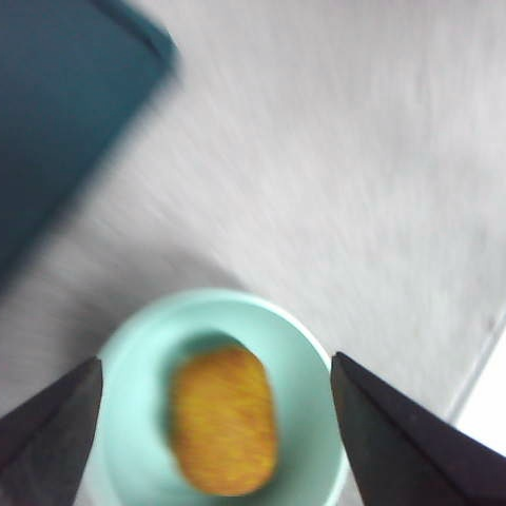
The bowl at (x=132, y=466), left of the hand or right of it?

Left.

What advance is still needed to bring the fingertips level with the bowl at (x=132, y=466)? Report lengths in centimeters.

9.1 centimeters.

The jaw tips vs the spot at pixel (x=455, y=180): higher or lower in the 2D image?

Lower.

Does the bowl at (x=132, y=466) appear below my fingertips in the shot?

Yes.

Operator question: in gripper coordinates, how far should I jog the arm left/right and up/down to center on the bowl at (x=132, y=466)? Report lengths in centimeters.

Left by 4.6 centimeters, down by 12.1 centimeters.

